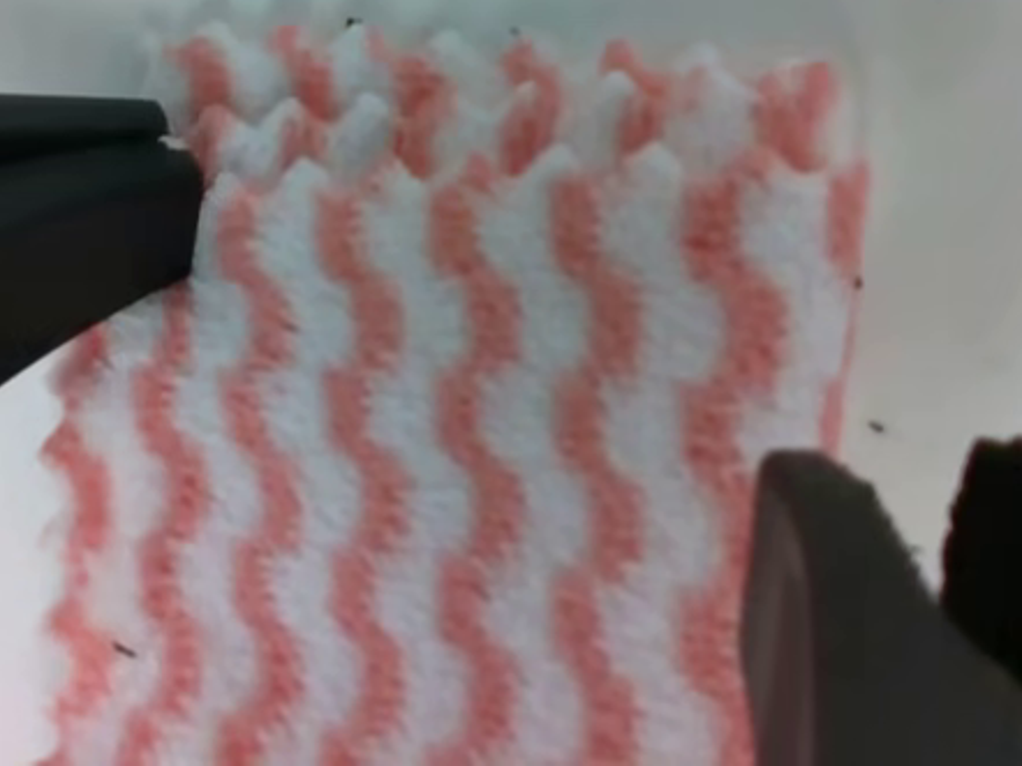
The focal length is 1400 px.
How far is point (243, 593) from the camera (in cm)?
16.1
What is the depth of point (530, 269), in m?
0.145
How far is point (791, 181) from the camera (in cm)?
13.7
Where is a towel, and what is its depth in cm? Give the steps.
Location: (500, 327)
Edges: (61, 395), (840, 395)
Size in pixels = 840 - 61 = 779 px
Physical size ≈ 8.9 cm
Distance = focal length * physical size / size in pixels = 1400 * 8.9 / 779 = 16.0 cm
